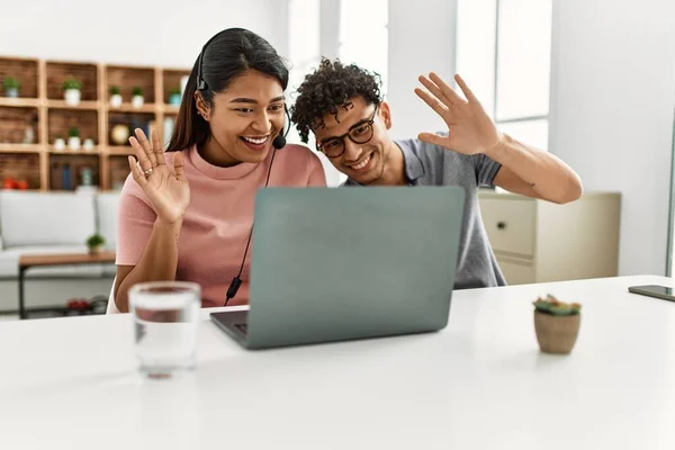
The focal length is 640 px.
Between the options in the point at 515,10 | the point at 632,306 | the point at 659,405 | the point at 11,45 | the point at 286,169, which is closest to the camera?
the point at 659,405

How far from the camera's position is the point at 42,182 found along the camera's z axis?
5676 millimetres

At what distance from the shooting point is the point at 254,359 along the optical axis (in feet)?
2.61

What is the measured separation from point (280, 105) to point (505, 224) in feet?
5.09

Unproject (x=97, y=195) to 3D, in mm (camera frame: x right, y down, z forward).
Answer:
(-1884, -234, 4984)

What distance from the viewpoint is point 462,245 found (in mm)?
1531

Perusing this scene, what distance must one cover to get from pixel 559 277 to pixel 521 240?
0.22 metres

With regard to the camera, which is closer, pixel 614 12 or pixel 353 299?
pixel 353 299

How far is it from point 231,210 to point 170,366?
0.81 metres

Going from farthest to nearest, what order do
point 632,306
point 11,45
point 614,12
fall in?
1. point 11,45
2. point 614,12
3. point 632,306

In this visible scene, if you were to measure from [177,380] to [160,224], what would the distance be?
610mm

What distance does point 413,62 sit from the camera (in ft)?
13.0

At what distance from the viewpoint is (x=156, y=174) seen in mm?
1227

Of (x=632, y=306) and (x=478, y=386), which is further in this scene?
(x=632, y=306)

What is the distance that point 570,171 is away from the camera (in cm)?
157

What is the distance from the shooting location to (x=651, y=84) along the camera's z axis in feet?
8.19

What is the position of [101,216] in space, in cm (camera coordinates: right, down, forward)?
(-179, -6, 483)

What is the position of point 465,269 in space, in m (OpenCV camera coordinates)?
(0.31, 0.11, 1.54)

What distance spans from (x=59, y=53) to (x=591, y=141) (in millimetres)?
4785

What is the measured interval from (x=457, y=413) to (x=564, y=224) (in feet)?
7.22

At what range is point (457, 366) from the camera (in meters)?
0.77

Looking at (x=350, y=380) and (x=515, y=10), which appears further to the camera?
(x=515, y=10)

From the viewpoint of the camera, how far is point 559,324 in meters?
0.81
